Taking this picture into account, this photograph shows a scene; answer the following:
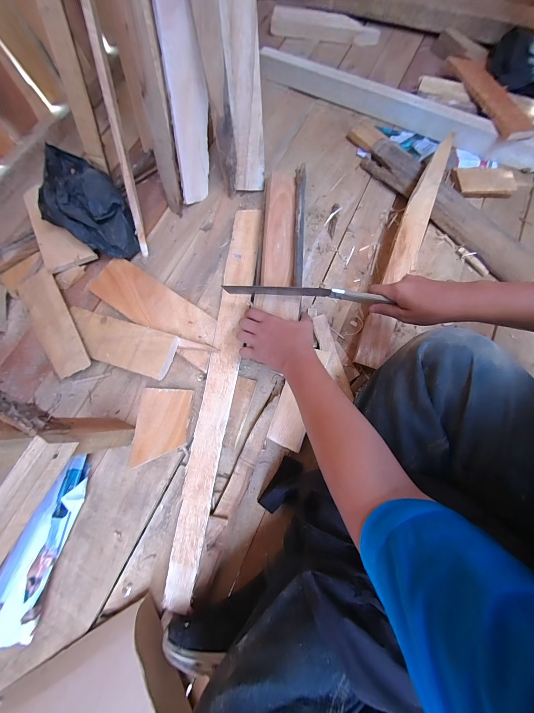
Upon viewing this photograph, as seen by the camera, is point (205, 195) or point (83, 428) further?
point (205, 195)

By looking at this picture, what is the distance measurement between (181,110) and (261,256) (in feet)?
1.020

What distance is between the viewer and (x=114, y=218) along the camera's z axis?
1.761 feet

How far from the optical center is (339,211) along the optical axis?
58.5 cm

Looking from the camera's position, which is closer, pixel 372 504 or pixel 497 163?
pixel 372 504

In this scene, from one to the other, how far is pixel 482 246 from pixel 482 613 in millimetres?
622

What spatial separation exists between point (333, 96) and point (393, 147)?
249 millimetres

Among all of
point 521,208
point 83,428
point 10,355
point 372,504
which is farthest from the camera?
point 521,208

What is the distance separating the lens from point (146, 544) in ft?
1.386

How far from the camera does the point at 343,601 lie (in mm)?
252

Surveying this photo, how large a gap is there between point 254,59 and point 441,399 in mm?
675

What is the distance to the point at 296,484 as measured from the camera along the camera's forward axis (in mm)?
356

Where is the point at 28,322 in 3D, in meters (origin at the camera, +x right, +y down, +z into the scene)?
(-0.477, -0.067, 0.527)

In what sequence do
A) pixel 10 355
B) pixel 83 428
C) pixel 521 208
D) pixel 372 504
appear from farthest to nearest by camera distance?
1. pixel 521 208
2. pixel 10 355
3. pixel 83 428
4. pixel 372 504

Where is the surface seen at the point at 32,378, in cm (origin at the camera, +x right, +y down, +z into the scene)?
(-44.4, 4.2, 49.9)

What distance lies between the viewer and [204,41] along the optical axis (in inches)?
17.80

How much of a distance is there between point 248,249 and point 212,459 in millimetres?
418

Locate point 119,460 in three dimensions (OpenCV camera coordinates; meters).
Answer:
(-0.255, 0.179, 0.456)

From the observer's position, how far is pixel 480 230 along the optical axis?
52.9 centimetres

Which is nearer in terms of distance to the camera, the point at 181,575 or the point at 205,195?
the point at 181,575

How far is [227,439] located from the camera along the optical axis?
1.482 feet

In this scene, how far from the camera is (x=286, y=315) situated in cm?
44.8

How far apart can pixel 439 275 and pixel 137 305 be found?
2.006 ft
